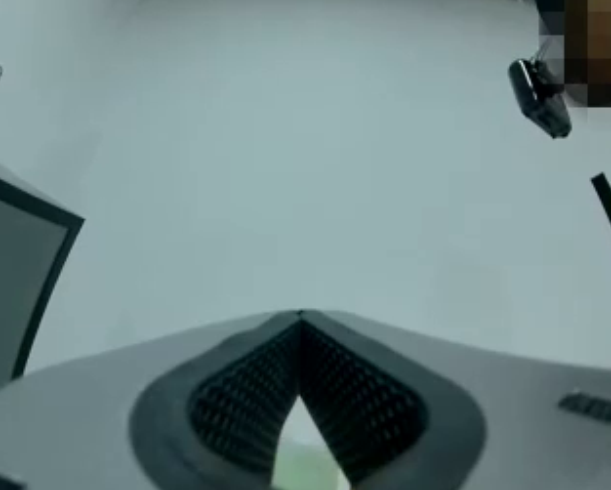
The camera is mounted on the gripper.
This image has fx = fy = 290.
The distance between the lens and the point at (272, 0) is 103.1cm.
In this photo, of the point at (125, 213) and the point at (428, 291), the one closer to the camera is the point at (428, 291).
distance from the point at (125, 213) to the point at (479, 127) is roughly 120.2cm
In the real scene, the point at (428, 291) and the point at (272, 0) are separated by 132.8cm, point to point.
